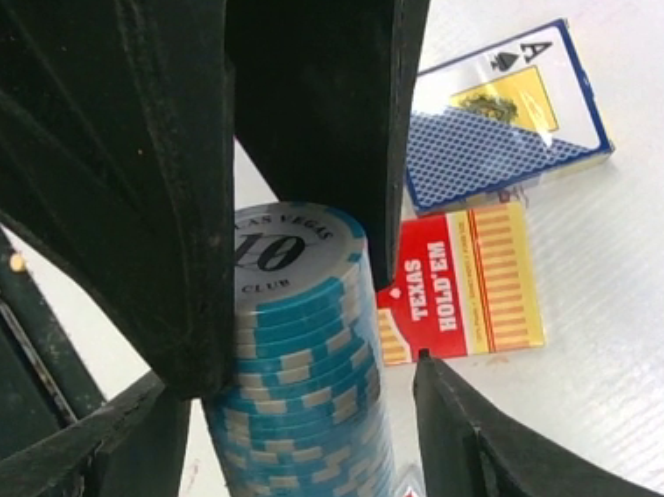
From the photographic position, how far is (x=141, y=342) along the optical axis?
117mm

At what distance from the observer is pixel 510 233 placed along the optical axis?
30.8cm

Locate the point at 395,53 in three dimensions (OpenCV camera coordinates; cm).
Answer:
(1.1, -3.4, 12.2)

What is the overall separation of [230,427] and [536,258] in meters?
0.227

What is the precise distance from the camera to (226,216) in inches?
4.03

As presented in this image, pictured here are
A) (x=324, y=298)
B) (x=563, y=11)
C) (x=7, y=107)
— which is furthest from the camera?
(x=563, y=11)

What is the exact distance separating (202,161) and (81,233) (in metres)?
0.028

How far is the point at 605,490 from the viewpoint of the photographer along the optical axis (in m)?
0.075

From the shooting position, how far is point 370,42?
0.122m

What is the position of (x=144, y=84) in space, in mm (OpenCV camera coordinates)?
(-22, -19, 82)

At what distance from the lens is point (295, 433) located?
5.05 inches

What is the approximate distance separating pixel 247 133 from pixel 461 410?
0.073m

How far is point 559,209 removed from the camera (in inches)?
12.76

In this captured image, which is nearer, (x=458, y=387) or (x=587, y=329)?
(x=458, y=387)

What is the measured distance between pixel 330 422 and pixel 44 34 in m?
0.081

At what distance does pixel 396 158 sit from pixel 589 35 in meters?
0.240

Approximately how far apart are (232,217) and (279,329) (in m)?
0.023

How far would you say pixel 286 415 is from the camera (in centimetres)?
12.6

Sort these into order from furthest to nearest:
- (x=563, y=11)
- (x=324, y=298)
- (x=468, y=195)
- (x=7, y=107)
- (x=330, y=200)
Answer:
(x=563, y=11)
(x=468, y=195)
(x=330, y=200)
(x=324, y=298)
(x=7, y=107)

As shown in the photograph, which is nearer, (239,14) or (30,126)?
(30,126)

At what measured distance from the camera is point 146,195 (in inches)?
3.87

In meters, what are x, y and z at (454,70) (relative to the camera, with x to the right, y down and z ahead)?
(0.057, -0.082, 0.322)

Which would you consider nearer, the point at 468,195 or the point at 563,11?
the point at 468,195
